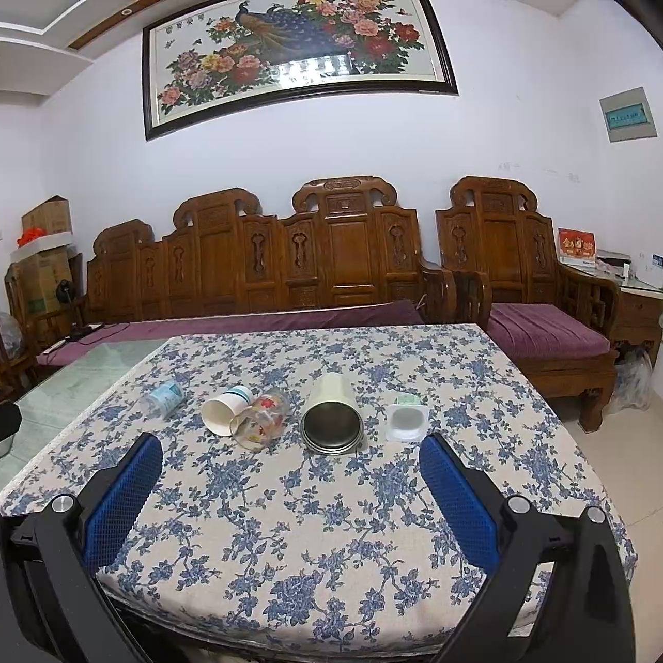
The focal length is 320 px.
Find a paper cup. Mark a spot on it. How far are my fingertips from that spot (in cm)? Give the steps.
Where the fingertips would meet: at (293, 436), depth ≈ 12.9 cm
Paper cup: at (219, 409), depth ≈ 51.2 cm
Ahead = object depth - fingertip depth = 51.2 - 12.9 = 38.3 cm
Right of the fingertips ≈ -11.9 cm
Down from the fingertips ≈ 6.4 cm
Distance = √(ahead² + right² + down²) = √(38.3² + (-11.9)² + 6.4²) = 40.6 cm
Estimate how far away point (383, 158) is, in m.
1.342
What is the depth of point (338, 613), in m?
0.223
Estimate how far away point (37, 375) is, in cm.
150.9
